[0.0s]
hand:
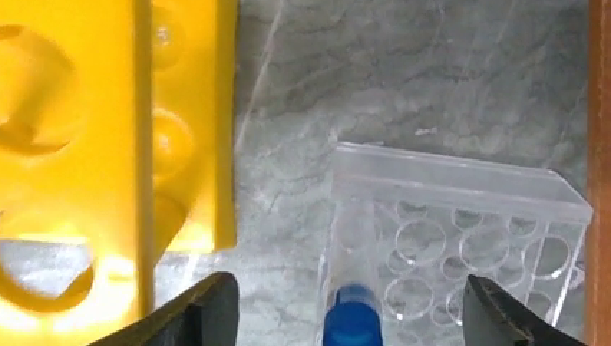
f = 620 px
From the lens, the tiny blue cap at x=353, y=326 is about 129 mm away.
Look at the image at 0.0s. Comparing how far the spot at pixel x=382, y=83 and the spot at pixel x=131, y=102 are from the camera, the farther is the spot at pixel x=382, y=83.
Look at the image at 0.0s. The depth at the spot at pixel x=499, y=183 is 204 mm.
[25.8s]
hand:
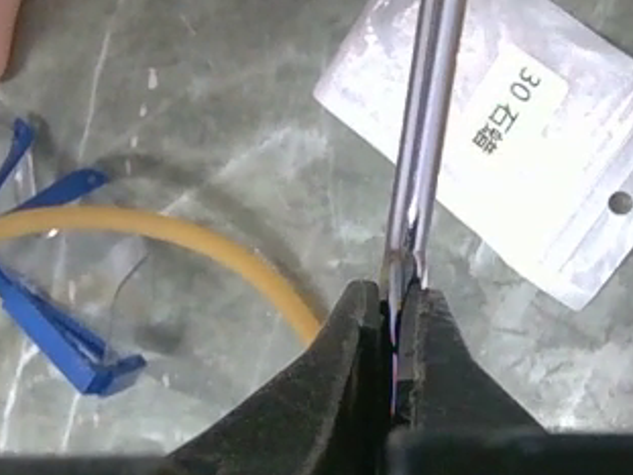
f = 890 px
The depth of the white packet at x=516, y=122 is 217 mm.
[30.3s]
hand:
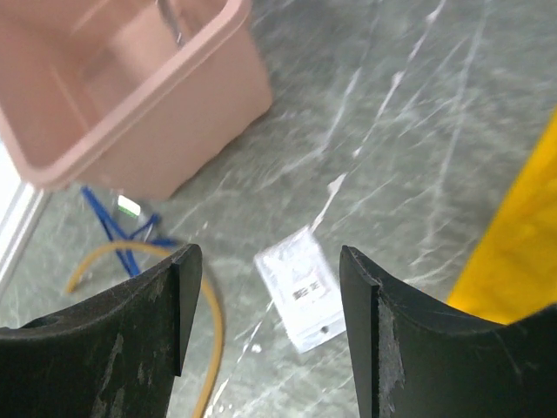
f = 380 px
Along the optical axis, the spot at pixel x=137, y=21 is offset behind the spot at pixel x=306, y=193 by 124 mm.
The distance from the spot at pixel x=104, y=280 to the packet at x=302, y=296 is 219 mm.
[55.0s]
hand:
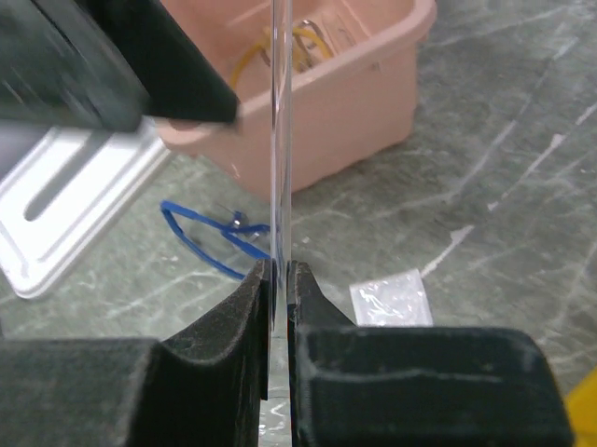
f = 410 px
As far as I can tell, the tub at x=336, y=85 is 284 mm from the camera.
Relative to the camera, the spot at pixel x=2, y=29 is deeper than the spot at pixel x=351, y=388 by 59 mm.
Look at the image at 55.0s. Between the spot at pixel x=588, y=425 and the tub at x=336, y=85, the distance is 271 mm.
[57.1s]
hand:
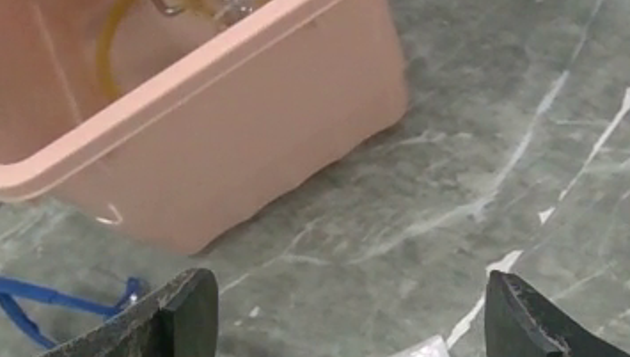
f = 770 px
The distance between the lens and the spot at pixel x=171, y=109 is 331 mm.
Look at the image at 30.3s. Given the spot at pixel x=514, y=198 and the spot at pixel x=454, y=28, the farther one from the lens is the spot at pixel x=454, y=28.
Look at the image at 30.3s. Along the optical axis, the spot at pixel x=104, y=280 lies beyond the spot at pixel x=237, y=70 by 97 mm.
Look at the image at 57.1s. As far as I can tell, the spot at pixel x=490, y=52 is 453 mm from the camera.
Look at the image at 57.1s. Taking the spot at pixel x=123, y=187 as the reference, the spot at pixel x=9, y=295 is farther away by 83 mm.
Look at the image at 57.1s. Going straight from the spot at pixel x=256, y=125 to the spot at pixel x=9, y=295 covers 185 mm.
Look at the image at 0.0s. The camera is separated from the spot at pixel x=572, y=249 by 209 mm.
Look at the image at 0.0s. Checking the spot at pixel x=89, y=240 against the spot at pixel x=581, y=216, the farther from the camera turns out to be the spot at pixel x=581, y=216.
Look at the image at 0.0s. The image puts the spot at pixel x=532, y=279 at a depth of 214 mm.
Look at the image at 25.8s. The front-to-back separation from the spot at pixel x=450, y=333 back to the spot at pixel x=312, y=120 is 136 mm.
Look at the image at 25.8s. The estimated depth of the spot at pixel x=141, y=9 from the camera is 286 mm.
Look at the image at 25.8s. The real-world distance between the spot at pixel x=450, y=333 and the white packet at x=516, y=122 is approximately 111 mm.
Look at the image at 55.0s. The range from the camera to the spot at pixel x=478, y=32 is 424 mm.
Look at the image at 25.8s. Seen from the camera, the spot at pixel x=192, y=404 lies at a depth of 296 mm.
